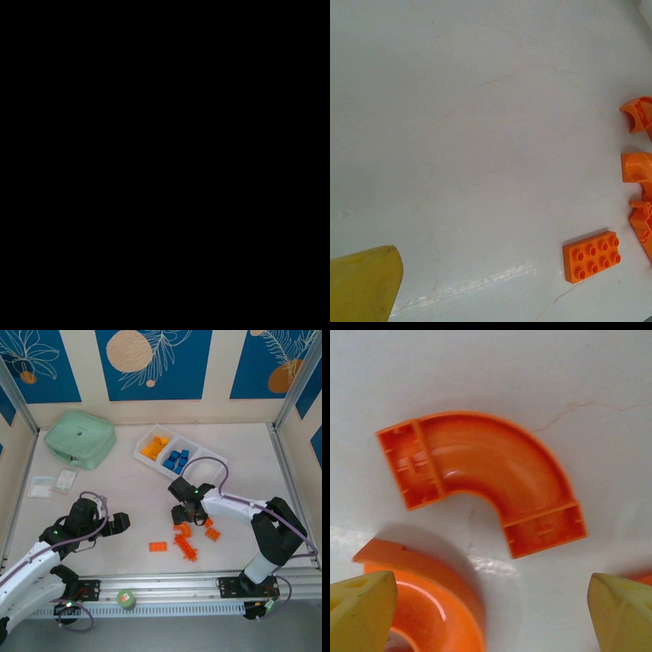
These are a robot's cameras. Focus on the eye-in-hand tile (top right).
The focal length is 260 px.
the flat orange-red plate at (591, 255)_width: 3.2 centimetres
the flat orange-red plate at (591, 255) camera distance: 23.5 centimetres
